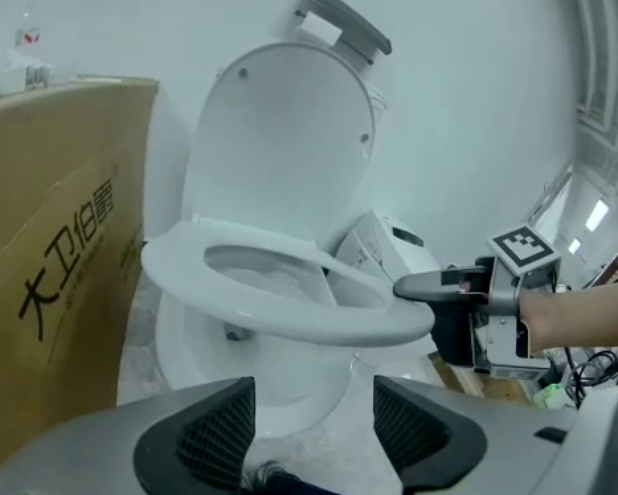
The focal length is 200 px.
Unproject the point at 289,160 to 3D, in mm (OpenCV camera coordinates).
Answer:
(-41, -180, 405)

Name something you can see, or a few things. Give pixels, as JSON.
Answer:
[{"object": "bowl", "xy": [204, 356]}]

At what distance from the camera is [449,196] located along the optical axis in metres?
1.060

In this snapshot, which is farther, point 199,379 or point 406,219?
point 406,219

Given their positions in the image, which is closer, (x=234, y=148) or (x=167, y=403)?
(x=167, y=403)

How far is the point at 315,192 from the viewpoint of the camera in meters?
0.461

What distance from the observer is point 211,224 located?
40.7 cm

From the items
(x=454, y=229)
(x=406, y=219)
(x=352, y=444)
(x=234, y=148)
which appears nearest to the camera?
(x=234, y=148)

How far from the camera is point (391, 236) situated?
0.741m

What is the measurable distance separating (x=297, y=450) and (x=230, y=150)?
2.587ft

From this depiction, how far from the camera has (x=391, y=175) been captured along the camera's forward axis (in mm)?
868

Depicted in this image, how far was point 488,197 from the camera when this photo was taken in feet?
3.896

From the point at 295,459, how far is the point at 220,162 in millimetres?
784

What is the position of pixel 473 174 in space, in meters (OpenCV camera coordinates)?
(0.974, -0.476, 0.994)

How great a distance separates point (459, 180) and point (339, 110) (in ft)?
3.395

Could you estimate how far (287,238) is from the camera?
1.643ft

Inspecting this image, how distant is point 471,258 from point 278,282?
7.002 ft

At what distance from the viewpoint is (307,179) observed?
43.9 centimetres
